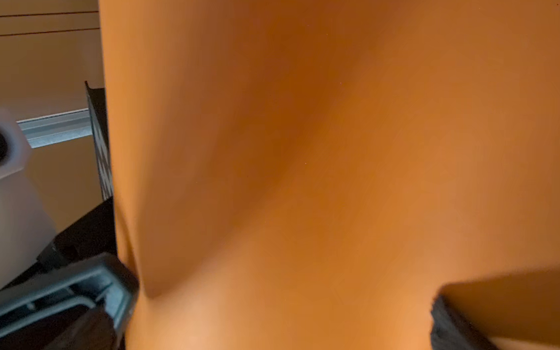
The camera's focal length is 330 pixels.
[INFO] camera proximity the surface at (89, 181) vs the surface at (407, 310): The surface at (407, 310)
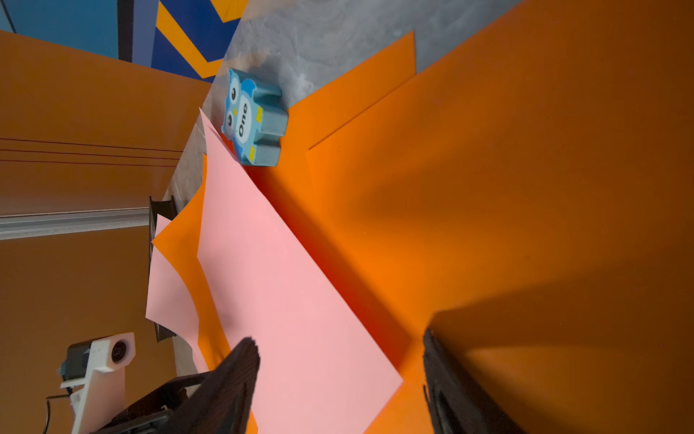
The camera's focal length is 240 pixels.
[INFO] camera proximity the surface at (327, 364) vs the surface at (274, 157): The surface at (327, 364)
